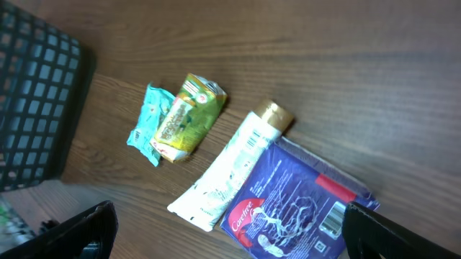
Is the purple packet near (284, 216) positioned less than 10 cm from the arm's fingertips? no
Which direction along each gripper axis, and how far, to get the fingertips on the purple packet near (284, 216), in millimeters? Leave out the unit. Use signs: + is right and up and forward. [57, -113, 111]
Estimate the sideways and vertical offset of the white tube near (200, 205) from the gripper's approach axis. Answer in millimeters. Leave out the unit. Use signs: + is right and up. [-38, -153]
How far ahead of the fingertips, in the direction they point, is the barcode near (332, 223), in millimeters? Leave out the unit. 95
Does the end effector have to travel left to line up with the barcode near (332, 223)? no
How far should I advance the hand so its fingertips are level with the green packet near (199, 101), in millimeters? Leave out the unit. 236
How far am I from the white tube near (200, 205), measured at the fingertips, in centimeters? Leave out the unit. 23.1
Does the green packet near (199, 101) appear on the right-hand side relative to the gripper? no
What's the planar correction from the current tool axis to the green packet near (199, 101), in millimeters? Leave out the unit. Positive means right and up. [-42, -30]
